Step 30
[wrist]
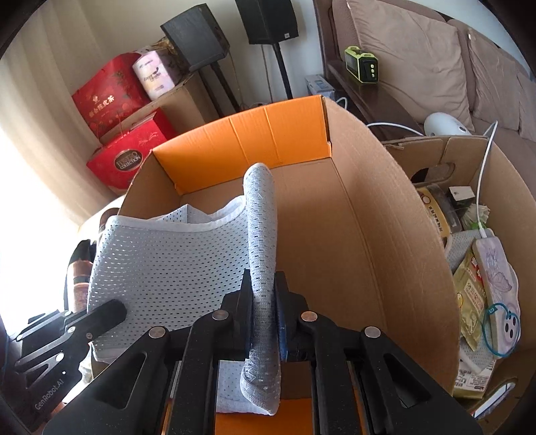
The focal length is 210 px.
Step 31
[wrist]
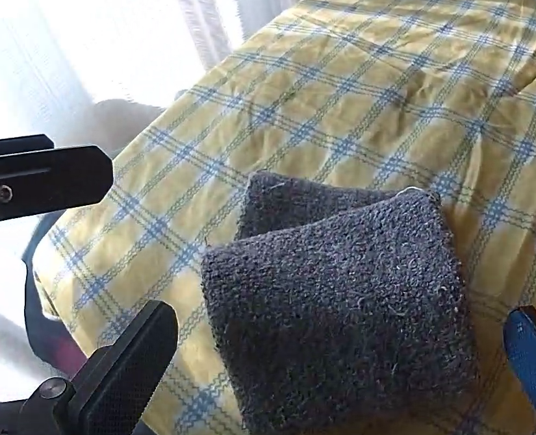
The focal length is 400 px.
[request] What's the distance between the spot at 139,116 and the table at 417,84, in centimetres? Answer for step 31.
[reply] approx. 36.8 centimetres
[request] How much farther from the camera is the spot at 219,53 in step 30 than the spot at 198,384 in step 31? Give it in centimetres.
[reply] 32.7 centimetres
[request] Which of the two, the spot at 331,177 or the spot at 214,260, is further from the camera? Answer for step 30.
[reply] the spot at 331,177
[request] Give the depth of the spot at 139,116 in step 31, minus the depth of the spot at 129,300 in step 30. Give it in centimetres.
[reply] 35.8 centimetres
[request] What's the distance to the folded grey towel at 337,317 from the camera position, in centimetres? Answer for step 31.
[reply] approx. 11.1 centimetres
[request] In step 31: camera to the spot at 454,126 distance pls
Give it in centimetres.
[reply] approx. 19.6 centimetres
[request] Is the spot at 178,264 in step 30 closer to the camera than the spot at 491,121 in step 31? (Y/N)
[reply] Y
